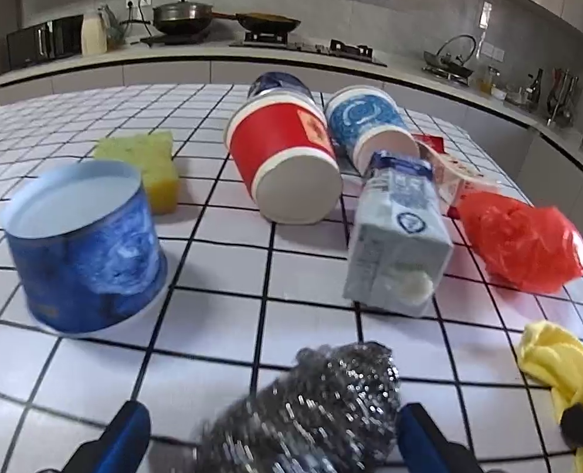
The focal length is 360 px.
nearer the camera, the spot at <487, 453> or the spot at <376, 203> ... The spot at <487, 453>
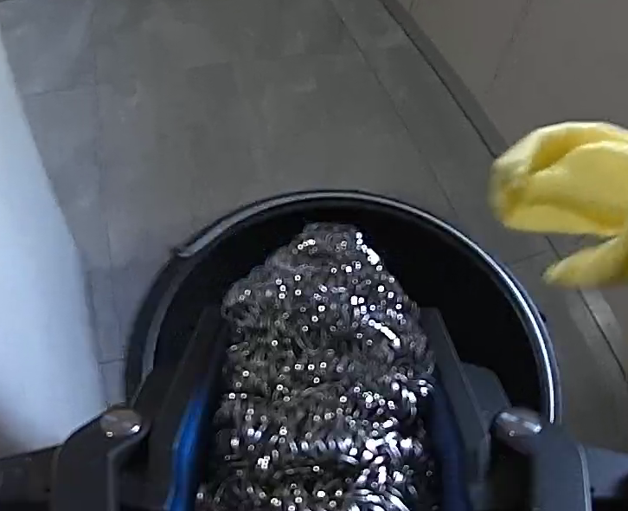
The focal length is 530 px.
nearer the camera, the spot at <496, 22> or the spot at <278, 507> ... The spot at <278, 507>
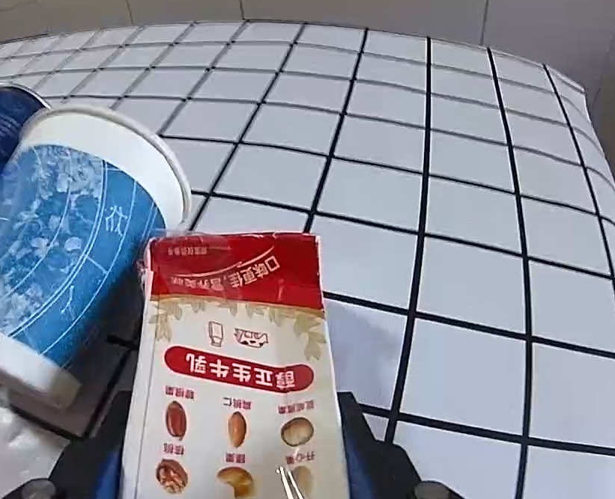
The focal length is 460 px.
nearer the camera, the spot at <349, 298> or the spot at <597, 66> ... The spot at <349, 298>
